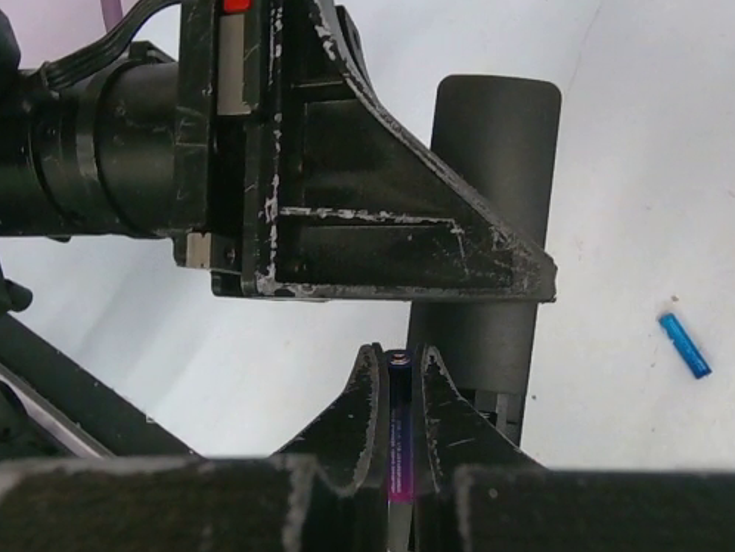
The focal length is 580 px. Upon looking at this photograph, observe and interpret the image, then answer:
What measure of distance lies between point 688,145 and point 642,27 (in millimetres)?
115

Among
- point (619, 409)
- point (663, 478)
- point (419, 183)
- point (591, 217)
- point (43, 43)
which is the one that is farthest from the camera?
point (43, 43)

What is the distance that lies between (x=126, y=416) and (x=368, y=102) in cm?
35.9

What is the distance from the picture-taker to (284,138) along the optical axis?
0.167 metres

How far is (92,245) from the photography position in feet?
1.667

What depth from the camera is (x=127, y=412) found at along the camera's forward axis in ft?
1.435

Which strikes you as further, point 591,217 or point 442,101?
point 591,217

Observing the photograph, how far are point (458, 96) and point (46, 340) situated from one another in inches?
17.09

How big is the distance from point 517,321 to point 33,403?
0.424 metres

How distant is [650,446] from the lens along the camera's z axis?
33.0 cm

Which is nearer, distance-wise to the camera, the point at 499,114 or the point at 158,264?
the point at 499,114

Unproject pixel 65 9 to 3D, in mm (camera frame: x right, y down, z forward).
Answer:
(-303, -268, 609)

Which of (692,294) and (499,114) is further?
(692,294)

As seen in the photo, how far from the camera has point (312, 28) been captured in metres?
0.173

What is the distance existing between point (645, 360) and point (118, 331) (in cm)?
38.8

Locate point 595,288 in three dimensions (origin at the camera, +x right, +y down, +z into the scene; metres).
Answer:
(0.153, 0.008, 0.376)

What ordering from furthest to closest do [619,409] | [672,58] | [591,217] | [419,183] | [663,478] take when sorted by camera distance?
1. [672,58]
2. [591,217]
3. [619,409]
4. [419,183]
5. [663,478]

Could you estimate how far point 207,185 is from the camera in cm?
16.0

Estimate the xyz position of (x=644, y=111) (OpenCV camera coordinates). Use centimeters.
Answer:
(20.5, -12.2, 41.6)

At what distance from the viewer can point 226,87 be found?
16.6 centimetres

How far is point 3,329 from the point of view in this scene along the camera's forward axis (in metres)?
0.501

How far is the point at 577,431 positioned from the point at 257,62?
0.288 meters

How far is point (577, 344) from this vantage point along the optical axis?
36.5cm
